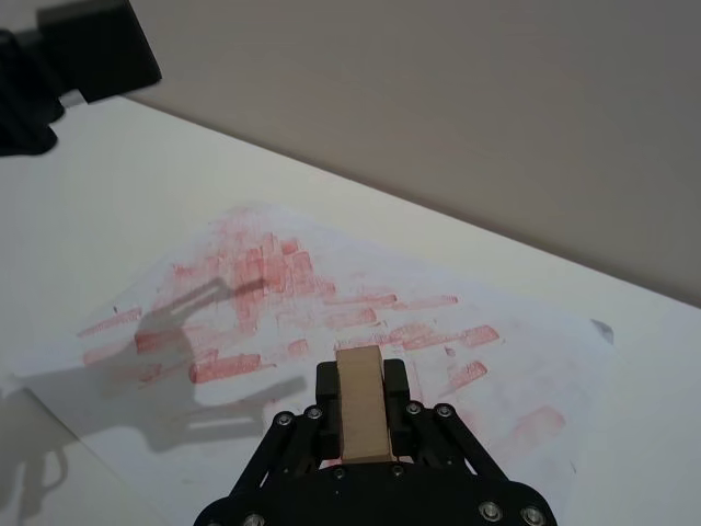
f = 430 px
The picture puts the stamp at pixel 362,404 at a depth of 15.5 centimeters.
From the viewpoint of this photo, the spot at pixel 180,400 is 24.3 centimeters away.
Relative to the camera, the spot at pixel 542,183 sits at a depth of 27.4 centimeters.
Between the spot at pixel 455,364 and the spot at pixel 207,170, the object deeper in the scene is the spot at pixel 207,170.
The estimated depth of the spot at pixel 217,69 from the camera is 41.2 centimeters.
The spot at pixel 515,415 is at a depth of 21.5 centimeters.
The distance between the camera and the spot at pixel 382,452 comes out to 14.3 centimeters.
